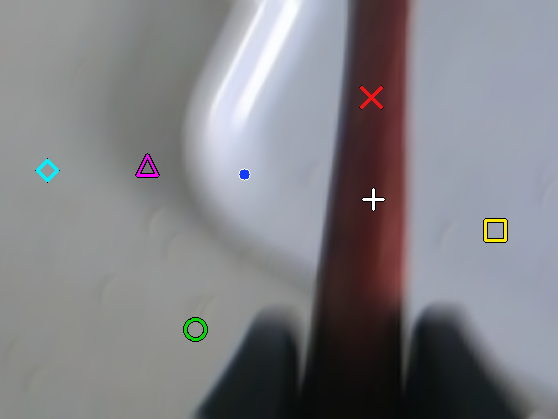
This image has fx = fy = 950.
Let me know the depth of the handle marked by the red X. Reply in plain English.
10.6cm or so.

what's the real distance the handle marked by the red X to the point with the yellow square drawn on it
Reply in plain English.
About 14.5cm.

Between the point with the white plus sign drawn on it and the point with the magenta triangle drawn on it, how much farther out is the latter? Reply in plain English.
Close to 15.4cm.

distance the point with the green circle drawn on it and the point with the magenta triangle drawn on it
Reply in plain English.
They're about 4.5cm apart.

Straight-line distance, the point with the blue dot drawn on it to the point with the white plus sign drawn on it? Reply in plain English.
I get 14.6cm.

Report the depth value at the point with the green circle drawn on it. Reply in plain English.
I'd estimate 25.7cm.

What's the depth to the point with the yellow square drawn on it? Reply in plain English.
The camera is 24.2cm from the point with the yellow square drawn on it.

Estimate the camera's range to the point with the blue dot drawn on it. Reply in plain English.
It's about 24.9cm away.

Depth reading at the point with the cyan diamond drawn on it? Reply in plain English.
Maybe 26.3cm.

